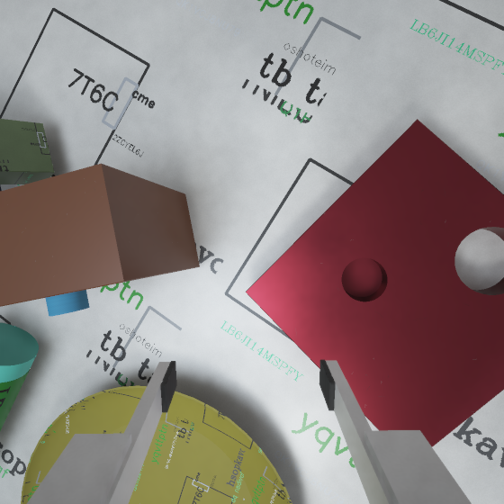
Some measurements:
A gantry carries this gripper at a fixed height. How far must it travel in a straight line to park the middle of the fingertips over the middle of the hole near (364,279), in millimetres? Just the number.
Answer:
59
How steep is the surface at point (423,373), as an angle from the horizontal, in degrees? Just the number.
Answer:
0
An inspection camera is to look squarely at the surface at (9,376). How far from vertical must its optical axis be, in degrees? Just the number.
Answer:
73
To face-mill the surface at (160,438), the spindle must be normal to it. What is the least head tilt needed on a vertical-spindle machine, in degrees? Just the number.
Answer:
0
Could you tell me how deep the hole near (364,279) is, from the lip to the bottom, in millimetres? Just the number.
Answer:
19
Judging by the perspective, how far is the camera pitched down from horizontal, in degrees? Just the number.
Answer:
79
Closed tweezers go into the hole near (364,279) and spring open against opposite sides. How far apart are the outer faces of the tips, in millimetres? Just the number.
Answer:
28
